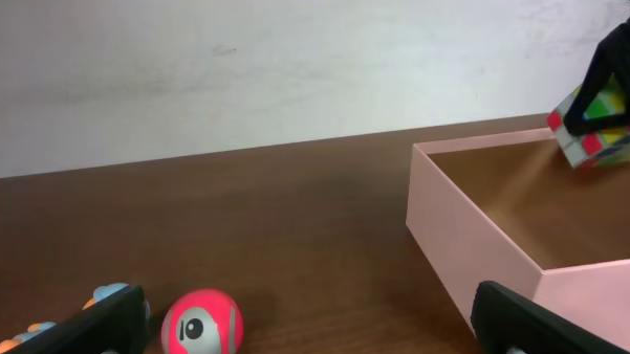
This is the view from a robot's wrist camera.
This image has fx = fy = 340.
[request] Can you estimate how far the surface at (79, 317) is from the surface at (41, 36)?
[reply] ~23.8 inches
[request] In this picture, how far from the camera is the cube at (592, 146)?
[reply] ~11.1 inches
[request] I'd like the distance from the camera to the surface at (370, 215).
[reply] ~16.3 inches
